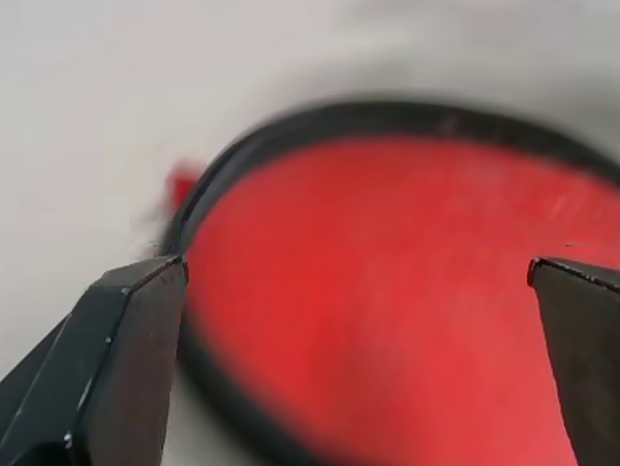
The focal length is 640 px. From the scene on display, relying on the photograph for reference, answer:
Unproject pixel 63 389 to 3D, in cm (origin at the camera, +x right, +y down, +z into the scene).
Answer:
(-2.5, 1.6, 6.4)

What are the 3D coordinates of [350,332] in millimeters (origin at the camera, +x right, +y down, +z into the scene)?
(12, 31, 196)

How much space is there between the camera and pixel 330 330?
196 millimetres

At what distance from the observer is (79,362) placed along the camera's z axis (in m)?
0.07

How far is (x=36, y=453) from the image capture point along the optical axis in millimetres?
59

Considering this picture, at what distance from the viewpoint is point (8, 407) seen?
0.06 meters

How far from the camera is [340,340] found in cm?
19.3

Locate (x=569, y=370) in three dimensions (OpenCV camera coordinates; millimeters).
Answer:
(37, 20, 90)

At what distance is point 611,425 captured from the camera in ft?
0.25

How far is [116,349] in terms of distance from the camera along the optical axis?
0.226 ft

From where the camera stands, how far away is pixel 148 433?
77 mm

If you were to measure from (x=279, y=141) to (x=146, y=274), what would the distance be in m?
0.18

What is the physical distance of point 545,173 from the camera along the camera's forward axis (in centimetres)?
26.4

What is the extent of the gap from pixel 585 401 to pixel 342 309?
0.401ft
